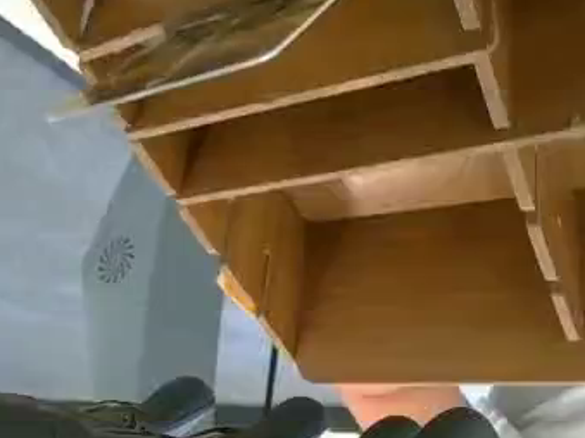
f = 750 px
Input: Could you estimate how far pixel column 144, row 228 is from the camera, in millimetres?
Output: about 1333 millimetres
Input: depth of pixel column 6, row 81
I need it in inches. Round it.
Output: about 72 inches
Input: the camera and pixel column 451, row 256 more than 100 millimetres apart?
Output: yes
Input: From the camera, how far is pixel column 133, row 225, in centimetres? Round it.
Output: about 135 centimetres
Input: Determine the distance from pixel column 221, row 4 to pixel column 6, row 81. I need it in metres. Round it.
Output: about 1.80 metres
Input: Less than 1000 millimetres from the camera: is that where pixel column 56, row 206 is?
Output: no
